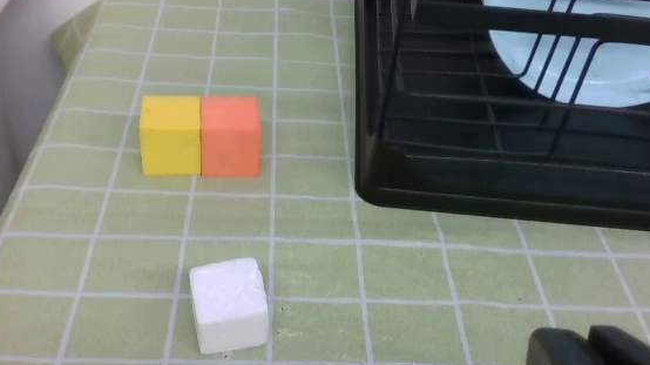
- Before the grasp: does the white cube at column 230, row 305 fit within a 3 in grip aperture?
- Yep
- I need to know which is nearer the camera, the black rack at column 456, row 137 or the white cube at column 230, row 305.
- Should be the white cube.
